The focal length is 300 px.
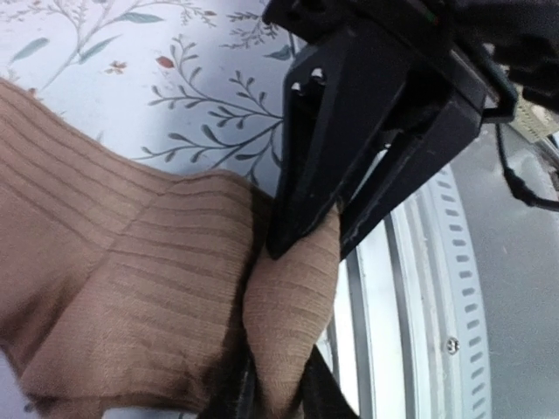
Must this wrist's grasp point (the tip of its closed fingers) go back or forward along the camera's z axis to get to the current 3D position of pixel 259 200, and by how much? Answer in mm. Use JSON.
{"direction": "forward", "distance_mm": 18}

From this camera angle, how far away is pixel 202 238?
9.8cm

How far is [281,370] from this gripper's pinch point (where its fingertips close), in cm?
2.1

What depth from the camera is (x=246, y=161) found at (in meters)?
0.131

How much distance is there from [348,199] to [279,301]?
40 millimetres

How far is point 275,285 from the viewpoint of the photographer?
8.7 centimetres

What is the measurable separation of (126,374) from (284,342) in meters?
0.050

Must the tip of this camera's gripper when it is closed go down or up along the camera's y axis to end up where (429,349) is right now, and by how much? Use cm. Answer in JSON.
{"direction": "down", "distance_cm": 2.5}

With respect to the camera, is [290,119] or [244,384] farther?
[290,119]

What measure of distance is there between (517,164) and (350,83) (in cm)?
37.2

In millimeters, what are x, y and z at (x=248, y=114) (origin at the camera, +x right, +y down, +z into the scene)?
(-14, -45, 142)

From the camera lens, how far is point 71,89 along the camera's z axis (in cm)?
10.7

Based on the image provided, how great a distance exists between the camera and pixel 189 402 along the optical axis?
8.1 centimetres

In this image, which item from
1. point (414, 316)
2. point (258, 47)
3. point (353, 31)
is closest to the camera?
point (353, 31)

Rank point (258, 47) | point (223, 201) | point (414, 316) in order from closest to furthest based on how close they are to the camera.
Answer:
point (223, 201)
point (414, 316)
point (258, 47)

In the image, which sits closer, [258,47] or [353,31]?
[353,31]

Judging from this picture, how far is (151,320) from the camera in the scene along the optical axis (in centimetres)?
8.2

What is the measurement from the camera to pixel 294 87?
11.8cm

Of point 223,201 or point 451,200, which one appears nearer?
point 223,201

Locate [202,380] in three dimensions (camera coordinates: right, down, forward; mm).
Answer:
(-24, 56, 83)

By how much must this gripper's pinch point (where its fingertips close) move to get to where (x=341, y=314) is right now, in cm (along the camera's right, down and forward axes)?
(2.7, -0.4, 2.7)

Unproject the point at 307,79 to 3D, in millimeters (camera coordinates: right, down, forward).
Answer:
(11, -48, 106)

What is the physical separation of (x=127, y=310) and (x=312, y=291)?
0.058m

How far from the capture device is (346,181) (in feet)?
0.278

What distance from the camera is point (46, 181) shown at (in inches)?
3.29

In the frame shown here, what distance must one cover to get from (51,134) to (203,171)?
64 millimetres

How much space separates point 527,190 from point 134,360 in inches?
16.71
